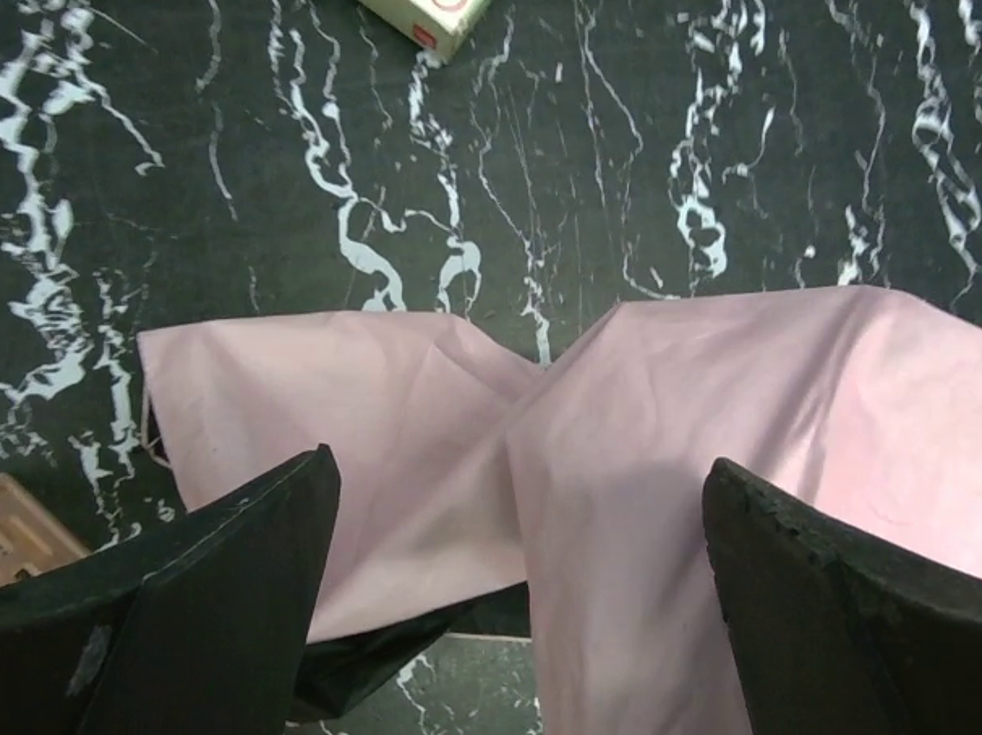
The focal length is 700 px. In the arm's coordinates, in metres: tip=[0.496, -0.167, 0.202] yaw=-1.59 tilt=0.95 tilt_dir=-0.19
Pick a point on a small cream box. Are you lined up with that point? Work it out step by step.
Small cream box: at (430, 15)
Going straight down, the gripper lands at: (434, 438)
Offset right in the image ~ -0.005 m
Offset up in the image ~ 0.186 m
Image right, in the arm's axes = (cos(yaw), sin(yaw)) = (cos(-1.59), sin(-1.59)) = (-0.019, -1.000)
Image up, in the arm's axes = (-sin(yaw), cos(yaw)) = (1.000, -0.019)
Move = offset right * image right + offset up * image up = -0.005 * (-0.019, -1.000) + 0.186 * (1.000, -0.019) = (0.186, 0.001) m
New position = tip + move = (0.496, -0.167) + (0.186, 0.001) = (0.682, -0.166) m
Distance to move = sqrt(0.186**2 + 0.001**2) = 0.186 m
Lined up (within 0.02 m)? 0.186 >= 0.02, so no
